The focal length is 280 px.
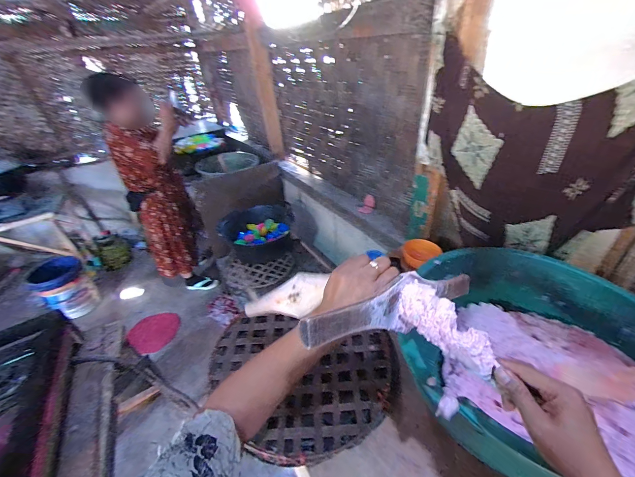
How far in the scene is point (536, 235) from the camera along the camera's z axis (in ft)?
2.19

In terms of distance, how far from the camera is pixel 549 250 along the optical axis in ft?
2.14

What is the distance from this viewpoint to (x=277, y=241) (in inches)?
61.07

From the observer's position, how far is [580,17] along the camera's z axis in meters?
0.56

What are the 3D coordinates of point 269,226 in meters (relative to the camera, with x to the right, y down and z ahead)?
(-0.284, -0.074, 1.684)

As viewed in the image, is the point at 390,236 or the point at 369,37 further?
the point at 390,236

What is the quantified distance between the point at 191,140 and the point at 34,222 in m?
1.23

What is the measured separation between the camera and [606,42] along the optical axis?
54.4cm

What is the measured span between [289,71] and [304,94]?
0.16 metres

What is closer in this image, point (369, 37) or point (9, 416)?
point (9, 416)

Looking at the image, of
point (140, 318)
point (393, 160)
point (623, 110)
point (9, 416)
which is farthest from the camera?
point (140, 318)

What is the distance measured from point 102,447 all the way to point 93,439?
0.111 ft

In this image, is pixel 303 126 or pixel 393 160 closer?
pixel 393 160

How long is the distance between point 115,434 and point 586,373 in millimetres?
1165

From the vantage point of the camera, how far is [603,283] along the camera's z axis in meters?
0.56

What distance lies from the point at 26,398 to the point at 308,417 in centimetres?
78.4

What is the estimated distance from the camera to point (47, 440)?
725mm

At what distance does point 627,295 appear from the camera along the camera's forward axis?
20.97 inches

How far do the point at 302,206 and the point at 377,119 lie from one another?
78.9 centimetres

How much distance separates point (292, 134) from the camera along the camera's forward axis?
2021 millimetres

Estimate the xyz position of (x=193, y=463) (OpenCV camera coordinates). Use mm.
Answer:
(-121, 218, 277)

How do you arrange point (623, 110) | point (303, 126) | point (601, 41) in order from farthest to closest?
point (303, 126) > point (601, 41) > point (623, 110)

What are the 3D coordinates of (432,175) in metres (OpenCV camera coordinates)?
(0.381, -0.208, 0.945)
